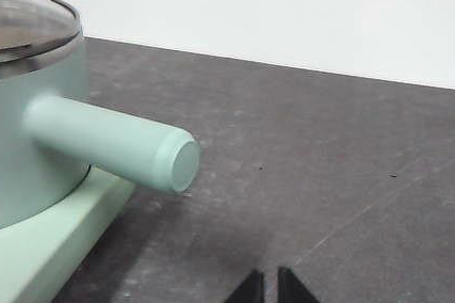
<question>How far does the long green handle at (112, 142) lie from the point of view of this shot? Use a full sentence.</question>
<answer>From the viewpoint of this photo, the long green handle at (112, 142) is 22.3 cm away.</answer>
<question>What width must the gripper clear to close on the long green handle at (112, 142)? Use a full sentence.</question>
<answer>A gripper closing on the long green handle at (112, 142) needs an opening of about 2.9 cm.</answer>
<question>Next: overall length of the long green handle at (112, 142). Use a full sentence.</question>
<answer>The maximum extent of the long green handle at (112, 142) is roughly 8.9 cm.</answer>
